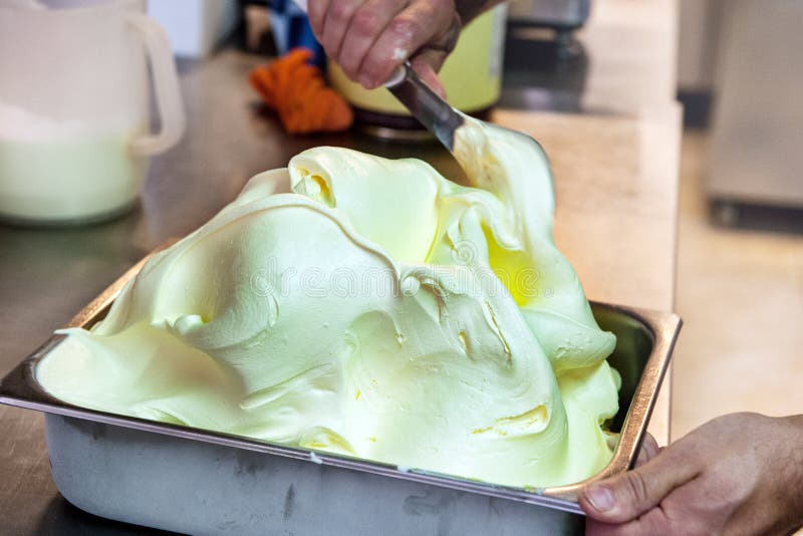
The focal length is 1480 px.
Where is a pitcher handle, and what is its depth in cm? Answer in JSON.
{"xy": [160, 87], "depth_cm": 126.5}
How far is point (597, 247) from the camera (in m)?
1.302
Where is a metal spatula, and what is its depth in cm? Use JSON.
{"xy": [426, 104], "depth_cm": 109.0}
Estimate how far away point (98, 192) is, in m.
1.253
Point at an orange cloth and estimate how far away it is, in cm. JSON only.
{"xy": [300, 94], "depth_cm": 150.9}
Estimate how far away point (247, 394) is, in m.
0.884
